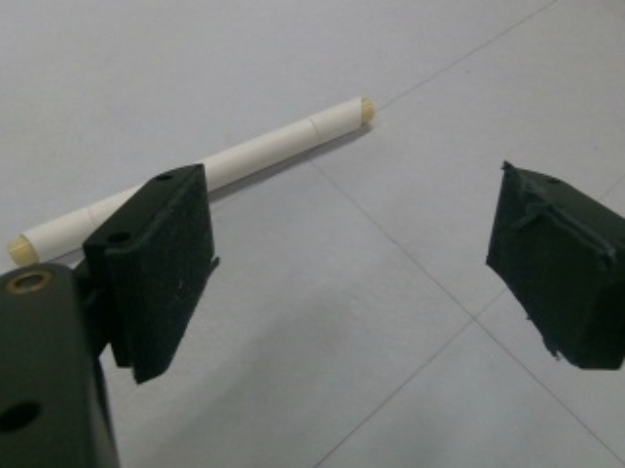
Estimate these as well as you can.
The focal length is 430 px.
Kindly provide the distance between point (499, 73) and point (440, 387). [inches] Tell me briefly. Straight-line distance, point (499, 73) to point (440, 387): 6.1 inches.
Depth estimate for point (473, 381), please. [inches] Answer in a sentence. From the viewpoint of this photo, point (473, 381) is 5.2 inches away.
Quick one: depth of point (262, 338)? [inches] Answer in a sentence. The distance from the camera to point (262, 338) comes out to 5.5 inches.
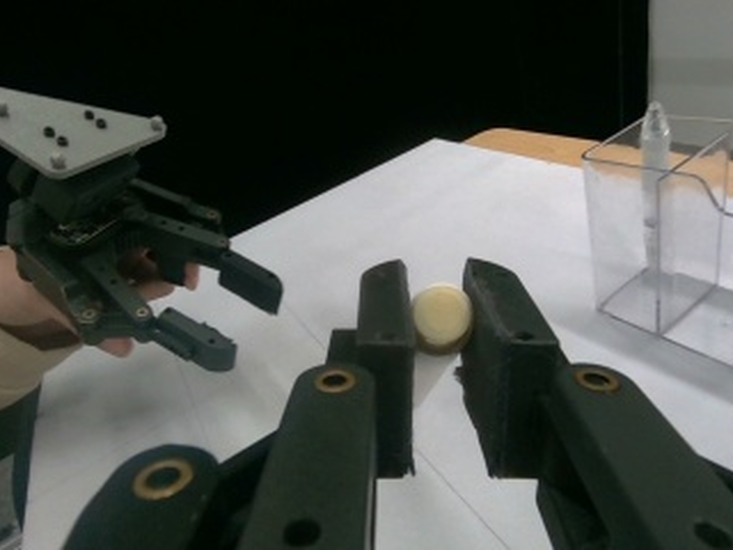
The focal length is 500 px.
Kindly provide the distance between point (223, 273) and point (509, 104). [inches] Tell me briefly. Straight-line distance, point (223, 273) to point (509, 104): 51.9 inches.
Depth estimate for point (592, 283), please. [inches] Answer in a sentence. From the viewpoint of this photo, point (592, 283) is 12.6 inches away.
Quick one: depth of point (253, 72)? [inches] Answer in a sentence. The distance from the camera to point (253, 72) comes out to 38.6 inches.
